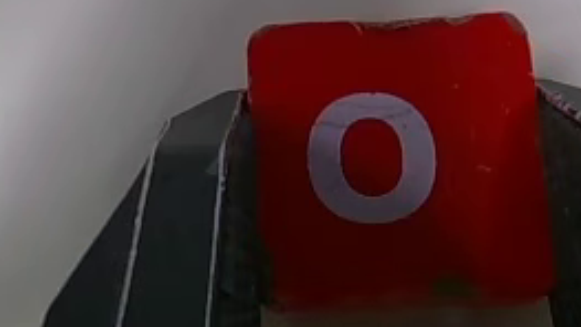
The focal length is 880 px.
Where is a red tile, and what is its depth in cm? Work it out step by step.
Location: (398, 157)
Edges: (392, 25), (405, 301)
Size in the image = √((405 − 392)² + (301 − 25)²) = 276 px
Physical size ≈ 3.0 cm
Depth = focal length × physical size ÷ size in the image = 880 × 3.0 ÷ 276 = 9.6 cm
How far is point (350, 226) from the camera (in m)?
0.092
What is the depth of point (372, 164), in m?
0.093
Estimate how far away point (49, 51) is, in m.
0.109
